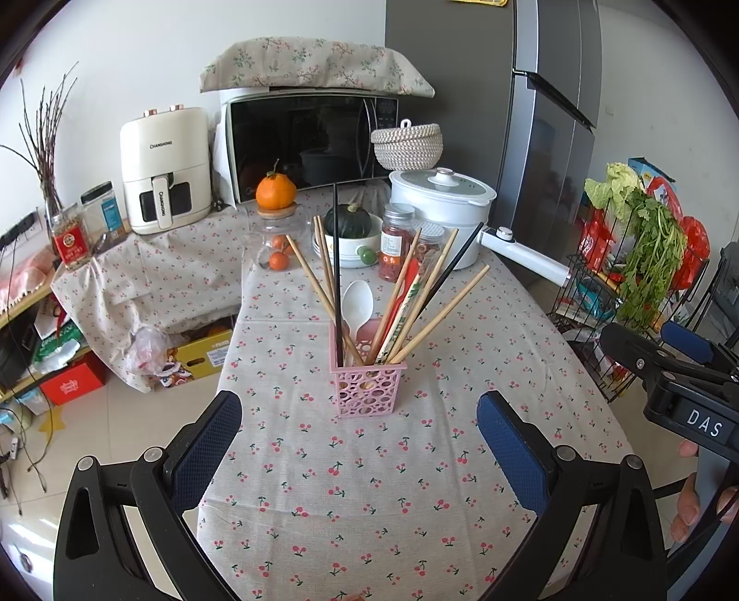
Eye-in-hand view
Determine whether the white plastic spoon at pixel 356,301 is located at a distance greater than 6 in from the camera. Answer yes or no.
Yes.

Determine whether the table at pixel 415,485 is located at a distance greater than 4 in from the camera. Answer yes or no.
Yes.

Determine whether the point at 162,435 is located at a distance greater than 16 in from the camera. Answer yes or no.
Yes.

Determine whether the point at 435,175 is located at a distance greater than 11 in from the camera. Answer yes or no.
Yes.

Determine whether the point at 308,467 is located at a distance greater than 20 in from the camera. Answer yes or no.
No.

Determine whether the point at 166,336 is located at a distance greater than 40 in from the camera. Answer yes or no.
No.

